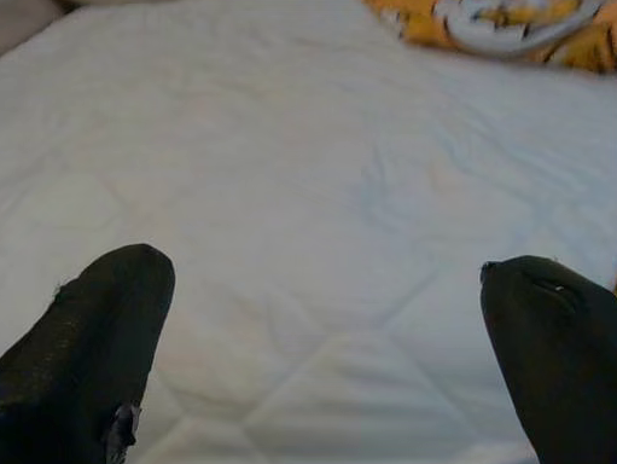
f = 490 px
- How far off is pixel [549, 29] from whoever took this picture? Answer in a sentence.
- I'd say 646 mm.
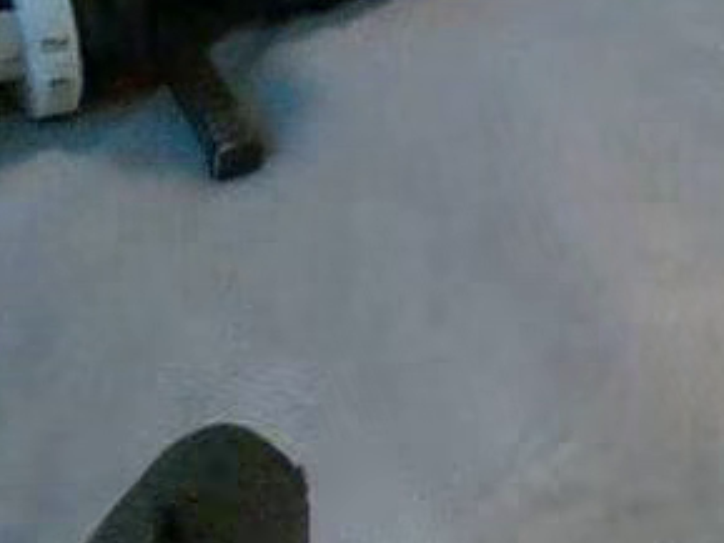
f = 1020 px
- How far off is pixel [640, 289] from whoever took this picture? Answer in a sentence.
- I'd say 235 mm.
